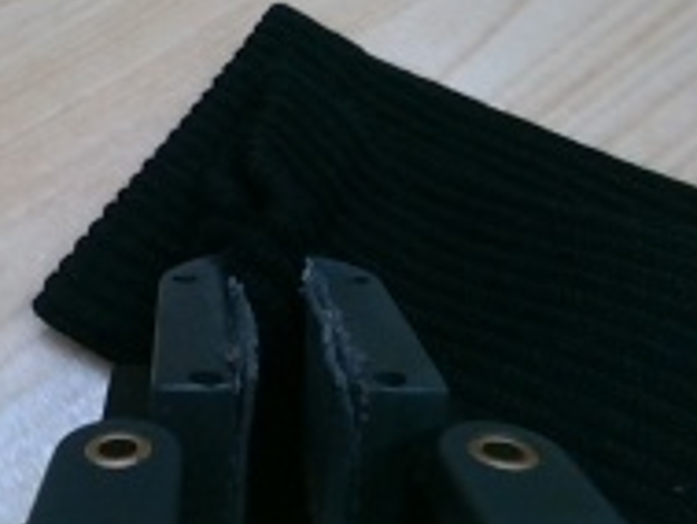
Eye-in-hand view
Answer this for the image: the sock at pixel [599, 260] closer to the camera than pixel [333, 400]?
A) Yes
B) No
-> B)
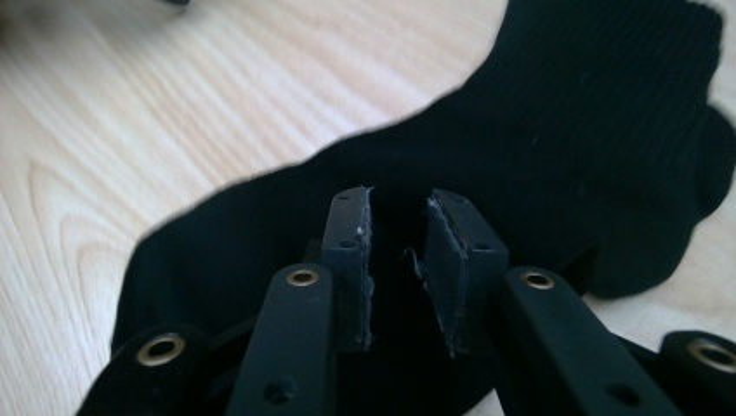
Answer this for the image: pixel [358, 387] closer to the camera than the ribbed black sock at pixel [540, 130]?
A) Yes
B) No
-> A)
